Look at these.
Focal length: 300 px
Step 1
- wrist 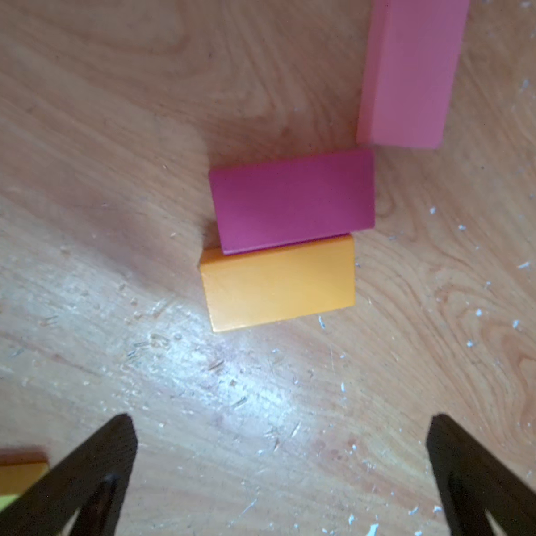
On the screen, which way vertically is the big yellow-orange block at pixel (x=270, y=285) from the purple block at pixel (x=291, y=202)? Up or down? Down.
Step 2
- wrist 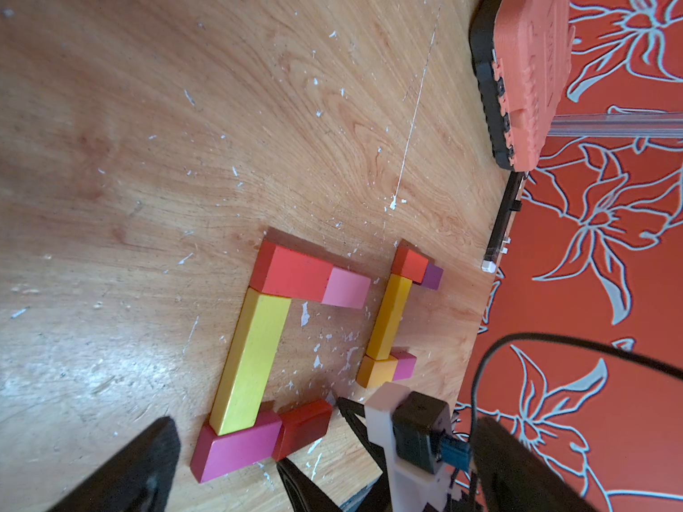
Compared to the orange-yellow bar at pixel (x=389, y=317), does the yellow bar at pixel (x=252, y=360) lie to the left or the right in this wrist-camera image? Left.
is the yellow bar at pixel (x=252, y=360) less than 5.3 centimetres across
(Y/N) Y.
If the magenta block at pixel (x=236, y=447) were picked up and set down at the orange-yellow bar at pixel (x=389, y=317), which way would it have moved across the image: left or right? Right.
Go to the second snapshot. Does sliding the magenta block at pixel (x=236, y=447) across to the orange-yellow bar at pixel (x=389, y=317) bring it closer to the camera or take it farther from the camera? Farther.
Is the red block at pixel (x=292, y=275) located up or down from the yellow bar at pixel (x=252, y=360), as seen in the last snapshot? Up.
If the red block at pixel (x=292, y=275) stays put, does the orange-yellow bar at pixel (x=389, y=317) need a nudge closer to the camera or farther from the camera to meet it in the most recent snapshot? Closer.
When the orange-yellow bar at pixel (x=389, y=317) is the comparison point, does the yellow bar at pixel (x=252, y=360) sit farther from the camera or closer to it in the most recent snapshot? Closer.
